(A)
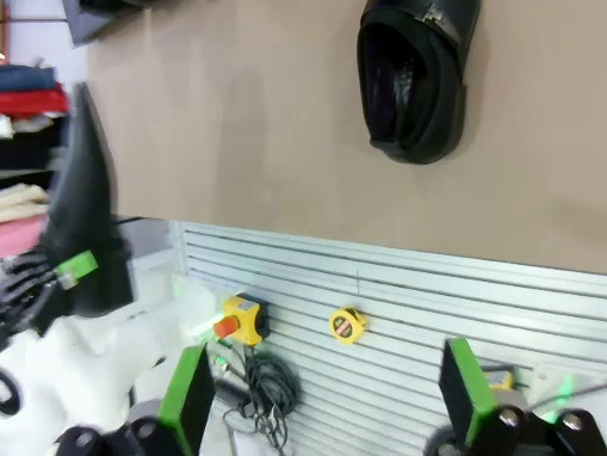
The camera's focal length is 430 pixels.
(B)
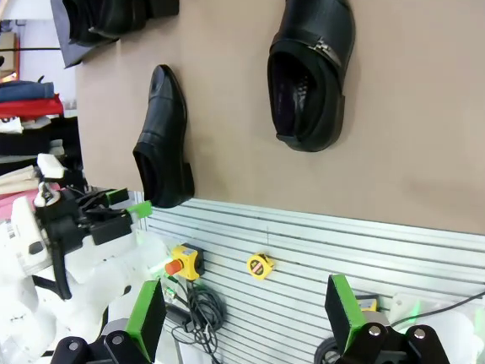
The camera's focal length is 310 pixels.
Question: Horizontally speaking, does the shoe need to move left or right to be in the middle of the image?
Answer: right

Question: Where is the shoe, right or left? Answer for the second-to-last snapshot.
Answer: right

